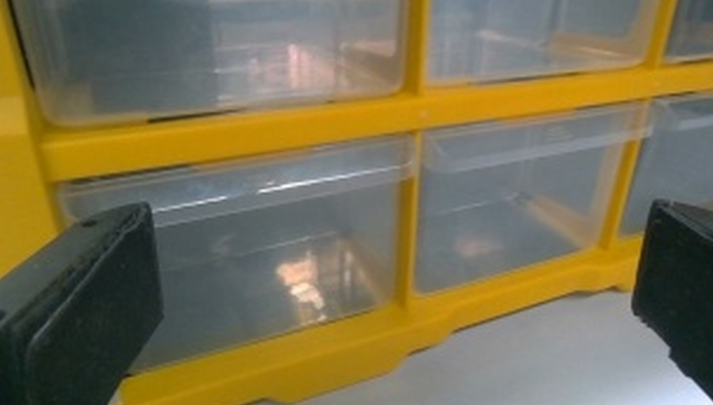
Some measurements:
Tell me which of pixel (576, 38) and pixel (43, 85) sits nearer to the lens. Answer: pixel (43, 85)
Give an estimate of the distance between pixel (576, 38) and pixel (223, 324). Measure in mm. Answer: 181
So how far away from us is pixel (47, 188) in this picture in mm? Answer: 136
Which is farther out, pixel (223, 324) or pixel (19, 59)? Answer: pixel (223, 324)
